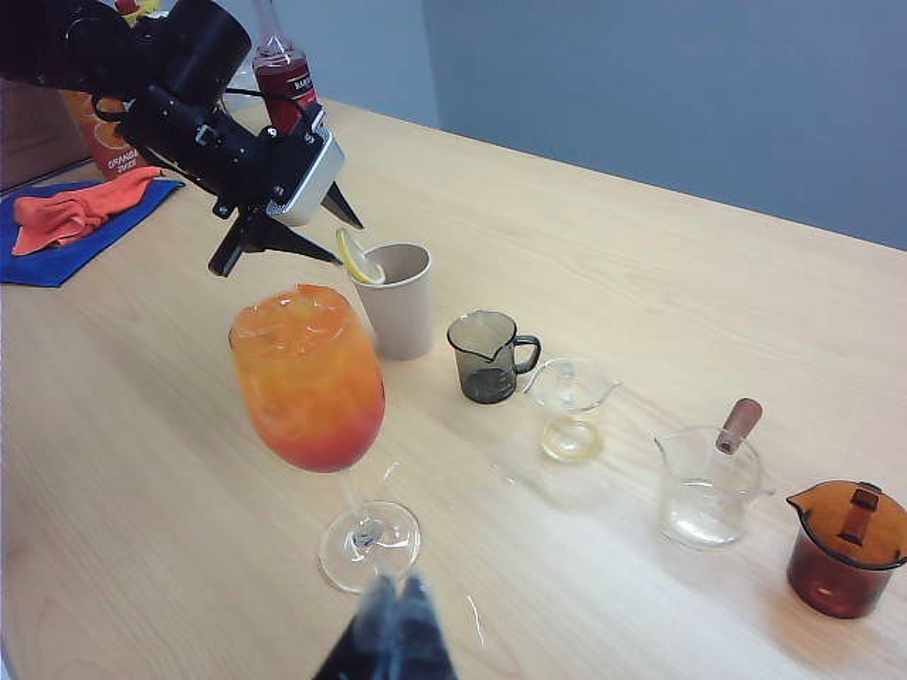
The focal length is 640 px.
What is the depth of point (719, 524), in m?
0.440
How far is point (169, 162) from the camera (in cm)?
50.9
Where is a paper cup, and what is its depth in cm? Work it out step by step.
Pixel: (398, 303)
Opposite edges: (391, 244), (394, 358)
Size in pixels = √((394 - 391)² + (358 - 244)²) = 114 px
Actual size ≈ 11.1 cm
Distance from the camera = focal length · actual size / size in pixels = 640 · 11.1 / 114 = 62.3 cm
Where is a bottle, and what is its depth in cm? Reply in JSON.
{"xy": [278, 64], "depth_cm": 104.2}
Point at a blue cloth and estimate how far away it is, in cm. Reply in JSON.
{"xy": [46, 268], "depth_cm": 85.1}
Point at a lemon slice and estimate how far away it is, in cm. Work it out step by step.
Pixel: (363, 269)
Opposite edges: (336, 239), (377, 284)
Size in pixels = √((377 - 336)² + (284 - 239)²) = 61 px
Actual size ≈ 5.4 cm
Distance from the camera = focal length · actual size / size in pixels = 640 · 5.4 / 61 = 56.7 cm
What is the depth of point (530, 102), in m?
1.785
